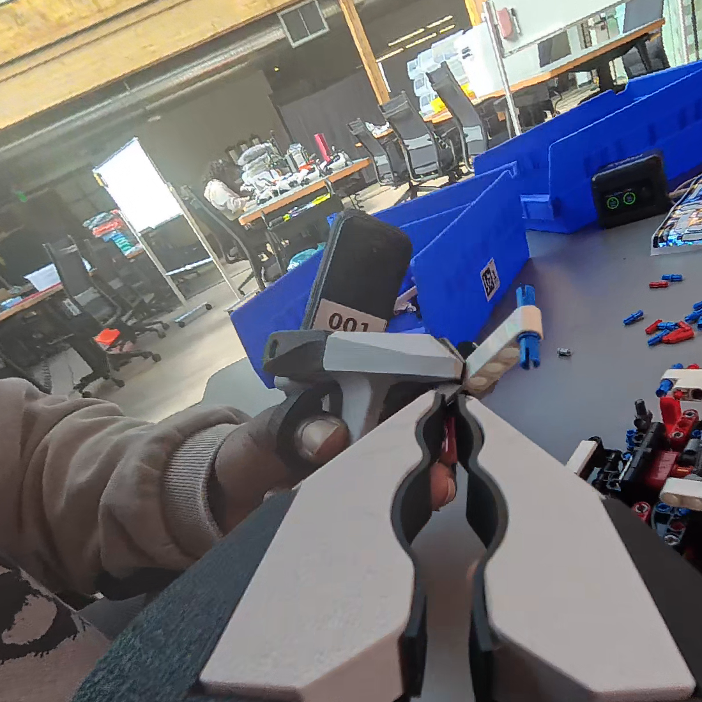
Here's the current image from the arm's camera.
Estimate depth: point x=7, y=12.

about 6.356 m

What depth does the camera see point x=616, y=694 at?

about 0.051 m

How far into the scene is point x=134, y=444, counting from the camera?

about 0.351 m

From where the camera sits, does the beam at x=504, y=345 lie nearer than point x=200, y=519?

yes

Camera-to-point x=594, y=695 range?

about 0.051 m

